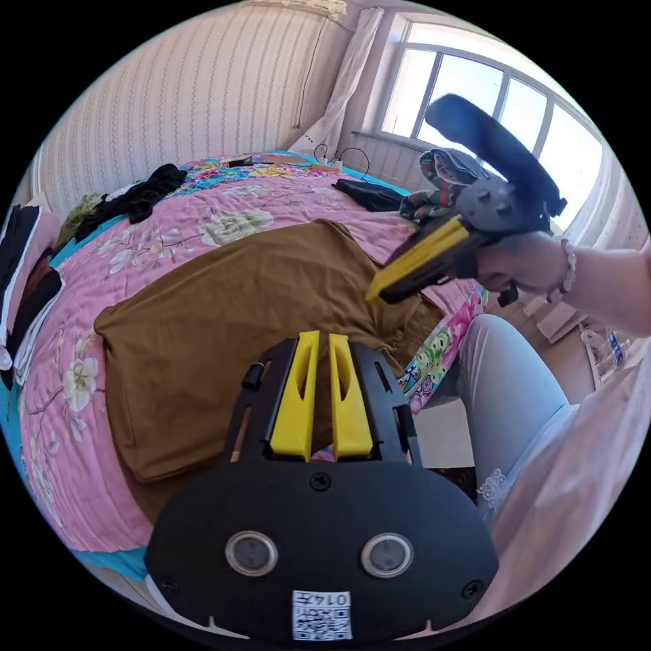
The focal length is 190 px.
What depth would a depth sensor at the camera report for the spot at (169, 325)?
a. 18.2 cm
b. 35.8 cm
Answer: a
For this image, determine the depth of the spot at (277, 362).
a. 9.4 cm
b. 6.3 cm
Answer: a
quick check: the spot at (211, 340) or the spot at (357, 411) closer to cam?
a. the spot at (357, 411)
b. the spot at (211, 340)
Answer: a
For the spot at (270, 332) and the spot at (255, 184), whose distance to the camera is larger?
a. the spot at (255, 184)
b. the spot at (270, 332)
Answer: a
